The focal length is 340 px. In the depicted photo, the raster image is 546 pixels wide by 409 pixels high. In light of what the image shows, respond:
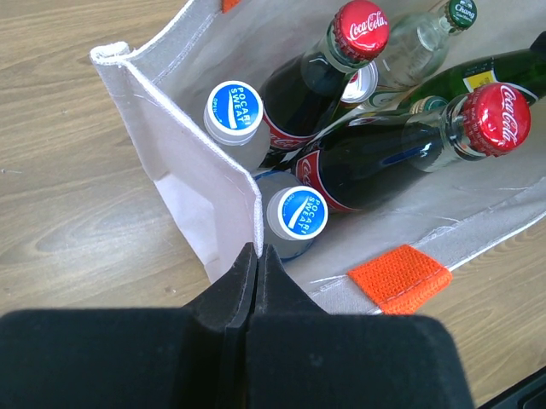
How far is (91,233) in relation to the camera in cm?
34.1

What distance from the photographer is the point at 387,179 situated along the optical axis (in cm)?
18.7

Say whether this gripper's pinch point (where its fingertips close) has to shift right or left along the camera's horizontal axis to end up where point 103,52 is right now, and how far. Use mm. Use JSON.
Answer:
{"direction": "left", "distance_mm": 53}

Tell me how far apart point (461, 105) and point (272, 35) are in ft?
0.536

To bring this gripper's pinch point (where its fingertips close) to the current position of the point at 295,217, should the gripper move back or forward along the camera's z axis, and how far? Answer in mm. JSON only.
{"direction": "forward", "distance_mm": 31}

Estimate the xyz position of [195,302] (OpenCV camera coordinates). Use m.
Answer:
(-0.019, 0.023, 0.082)

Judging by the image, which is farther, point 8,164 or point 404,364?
point 8,164

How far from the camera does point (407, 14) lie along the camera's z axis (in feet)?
0.992

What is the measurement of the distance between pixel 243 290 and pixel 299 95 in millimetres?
155

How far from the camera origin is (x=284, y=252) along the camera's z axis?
0.689ft

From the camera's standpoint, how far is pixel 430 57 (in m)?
0.306

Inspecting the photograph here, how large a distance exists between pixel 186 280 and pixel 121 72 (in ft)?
0.911

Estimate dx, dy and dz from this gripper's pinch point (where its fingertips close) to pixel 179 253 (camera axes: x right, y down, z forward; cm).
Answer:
(-9.8, 3.0, 21.4)

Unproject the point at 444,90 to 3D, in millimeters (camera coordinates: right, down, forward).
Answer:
(125, -87, 245)

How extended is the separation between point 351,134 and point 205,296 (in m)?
0.152

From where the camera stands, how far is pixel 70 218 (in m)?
0.337

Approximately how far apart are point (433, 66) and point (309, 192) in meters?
0.227

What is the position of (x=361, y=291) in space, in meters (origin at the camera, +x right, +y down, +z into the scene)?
(0.040, 0.039, 0.154)

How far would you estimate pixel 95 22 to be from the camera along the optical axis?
1.153 feet

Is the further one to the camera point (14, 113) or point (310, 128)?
point (14, 113)

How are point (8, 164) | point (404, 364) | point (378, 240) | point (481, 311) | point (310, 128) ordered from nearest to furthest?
point (404, 364)
point (378, 240)
point (310, 128)
point (8, 164)
point (481, 311)

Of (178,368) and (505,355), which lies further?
(505,355)

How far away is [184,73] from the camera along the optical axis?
0.165m

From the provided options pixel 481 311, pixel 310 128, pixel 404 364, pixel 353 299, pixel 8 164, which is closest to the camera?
pixel 404 364

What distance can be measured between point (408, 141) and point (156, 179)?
25.9 centimetres

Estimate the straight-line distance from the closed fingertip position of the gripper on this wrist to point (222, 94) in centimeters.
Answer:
8.4

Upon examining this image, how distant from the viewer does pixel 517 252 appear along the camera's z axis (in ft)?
1.586
